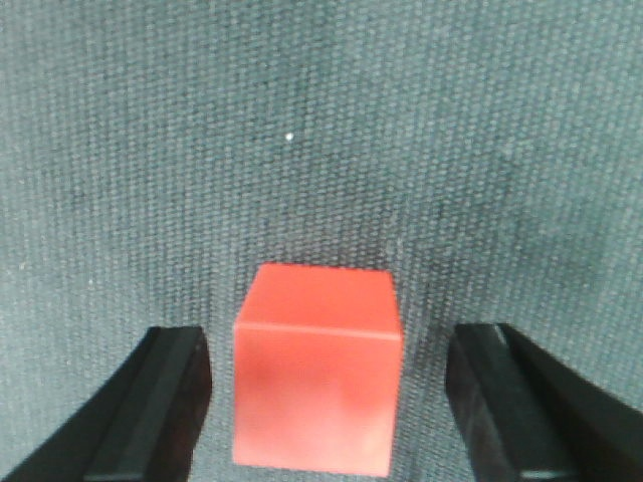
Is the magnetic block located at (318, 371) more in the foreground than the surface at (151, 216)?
Yes.
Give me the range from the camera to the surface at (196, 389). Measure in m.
0.102
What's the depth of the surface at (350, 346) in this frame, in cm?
9.8
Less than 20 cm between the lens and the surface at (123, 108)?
Yes.
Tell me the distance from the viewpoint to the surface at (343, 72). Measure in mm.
111
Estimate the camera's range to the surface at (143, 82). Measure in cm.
11.5
